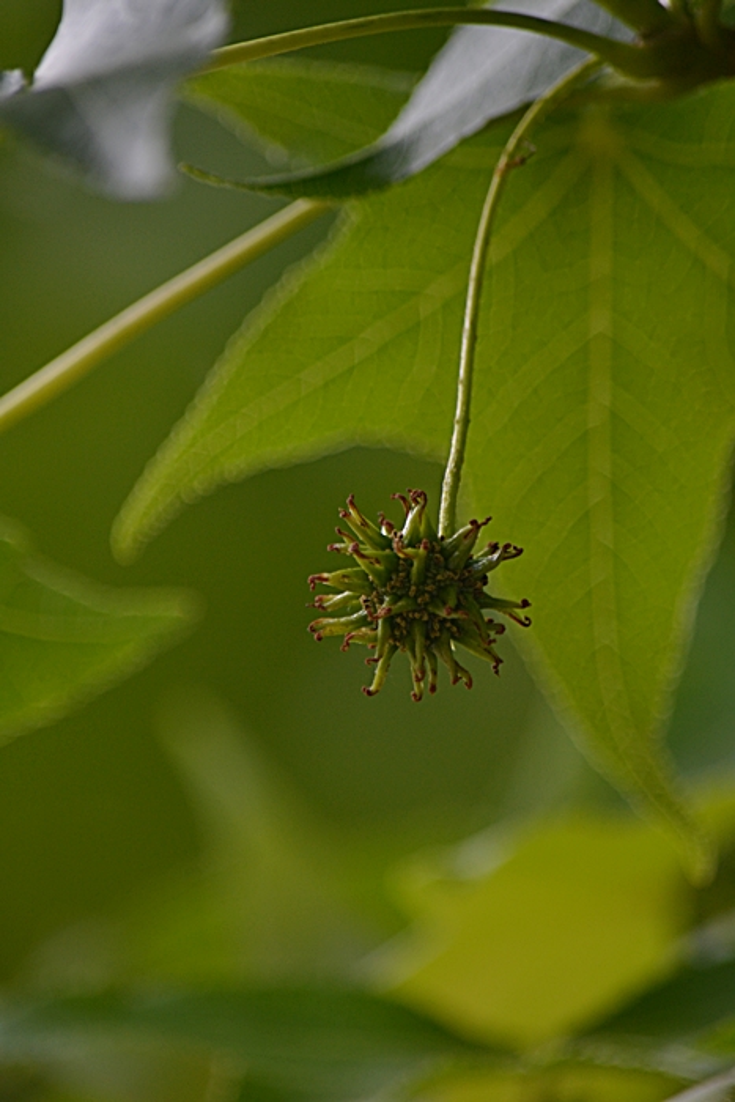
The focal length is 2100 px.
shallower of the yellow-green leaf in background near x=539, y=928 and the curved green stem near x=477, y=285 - the curved green stem
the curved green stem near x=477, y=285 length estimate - 6.3 centimetres
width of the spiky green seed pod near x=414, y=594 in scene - 2.8 centimetres
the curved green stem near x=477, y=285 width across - 0.2 centimetres
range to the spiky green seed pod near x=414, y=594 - 26.7 centimetres
